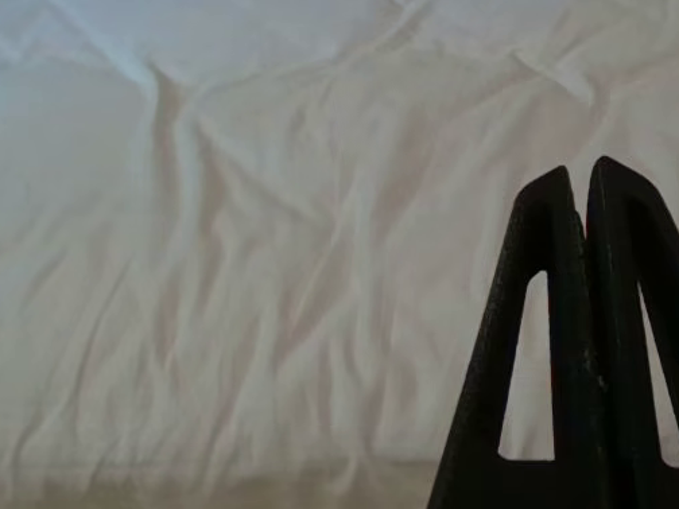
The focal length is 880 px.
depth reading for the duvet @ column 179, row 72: 0.67 metres.
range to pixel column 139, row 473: 0.45 metres.
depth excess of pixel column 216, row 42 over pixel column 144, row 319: 0.19 metres.
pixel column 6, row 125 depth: 0.65 metres.
